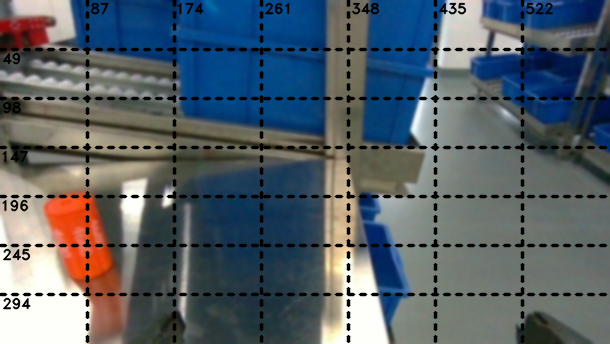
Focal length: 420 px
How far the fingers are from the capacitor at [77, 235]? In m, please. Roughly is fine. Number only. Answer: 0.41
